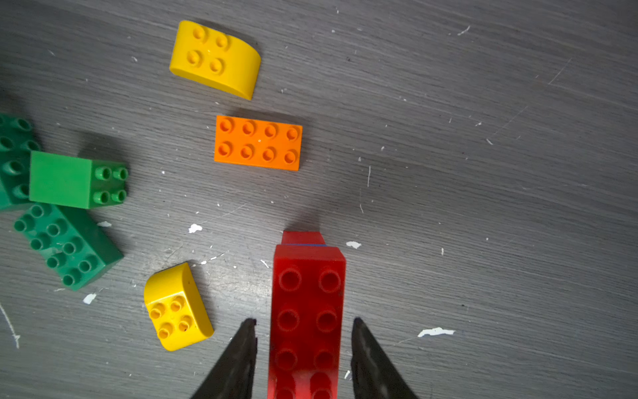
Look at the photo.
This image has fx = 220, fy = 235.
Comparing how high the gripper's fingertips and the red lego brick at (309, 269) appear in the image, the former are lower.
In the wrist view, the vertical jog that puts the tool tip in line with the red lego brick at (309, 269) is 3 cm up.
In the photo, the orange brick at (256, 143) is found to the left of the gripper.
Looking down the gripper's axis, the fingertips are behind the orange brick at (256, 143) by 10 cm.
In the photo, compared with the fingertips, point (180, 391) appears lower.
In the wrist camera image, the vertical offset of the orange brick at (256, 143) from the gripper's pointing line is 5 cm up.
